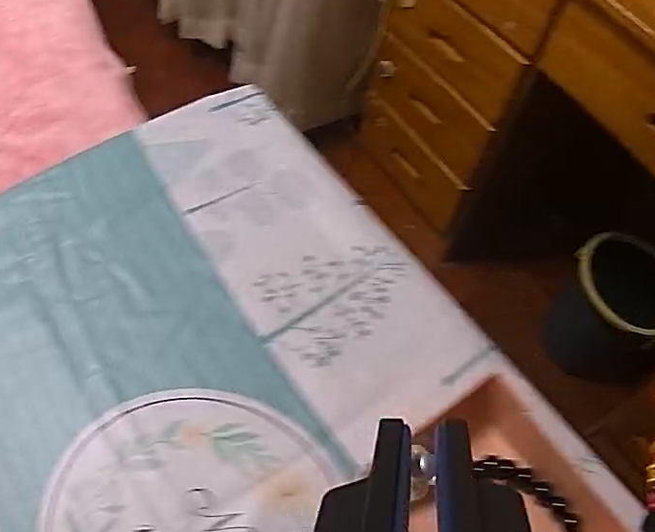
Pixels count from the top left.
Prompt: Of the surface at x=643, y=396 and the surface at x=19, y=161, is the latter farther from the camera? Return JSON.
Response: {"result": false}

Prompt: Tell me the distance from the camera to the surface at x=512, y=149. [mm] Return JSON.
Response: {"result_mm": 1045}

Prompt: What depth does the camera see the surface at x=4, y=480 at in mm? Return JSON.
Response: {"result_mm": 334}

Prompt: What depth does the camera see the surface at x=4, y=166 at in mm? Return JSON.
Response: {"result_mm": 634}

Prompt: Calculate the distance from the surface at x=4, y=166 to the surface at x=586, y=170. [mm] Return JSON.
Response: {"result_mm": 1175}

